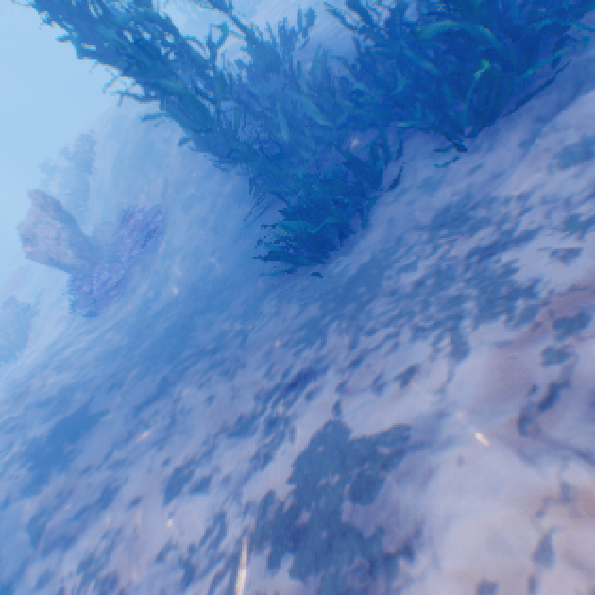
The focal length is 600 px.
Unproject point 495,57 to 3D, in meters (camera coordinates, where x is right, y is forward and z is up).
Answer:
(2.28, 6.92, 2.80)

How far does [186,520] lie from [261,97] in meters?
8.62

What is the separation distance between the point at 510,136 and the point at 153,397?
5116mm

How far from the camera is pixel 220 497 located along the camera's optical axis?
5018 mm

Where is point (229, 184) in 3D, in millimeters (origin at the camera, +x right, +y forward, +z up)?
(-1312, 11308, 2197)

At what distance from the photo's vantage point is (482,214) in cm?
593

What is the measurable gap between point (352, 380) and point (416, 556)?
1722 mm

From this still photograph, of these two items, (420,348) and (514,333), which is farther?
(420,348)

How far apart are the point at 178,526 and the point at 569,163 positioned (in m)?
4.65

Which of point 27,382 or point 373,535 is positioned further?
point 27,382

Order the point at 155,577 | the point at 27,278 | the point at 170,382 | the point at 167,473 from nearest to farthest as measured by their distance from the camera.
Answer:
the point at 155,577
the point at 167,473
the point at 170,382
the point at 27,278

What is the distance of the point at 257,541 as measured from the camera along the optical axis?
431cm

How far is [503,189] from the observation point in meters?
5.96

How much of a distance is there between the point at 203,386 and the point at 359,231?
8.81 feet

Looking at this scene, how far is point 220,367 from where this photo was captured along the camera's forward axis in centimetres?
698

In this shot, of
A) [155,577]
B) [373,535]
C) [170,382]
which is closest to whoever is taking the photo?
[373,535]

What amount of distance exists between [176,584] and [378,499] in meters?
1.99

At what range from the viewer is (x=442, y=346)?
4.40 metres

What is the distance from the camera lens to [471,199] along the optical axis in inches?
247

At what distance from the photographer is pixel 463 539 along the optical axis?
10.4ft

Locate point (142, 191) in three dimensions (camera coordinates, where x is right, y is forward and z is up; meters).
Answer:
(-3.89, 14.72, 2.69)

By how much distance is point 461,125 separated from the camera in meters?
7.39

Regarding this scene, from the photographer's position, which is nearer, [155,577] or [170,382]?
[155,577]
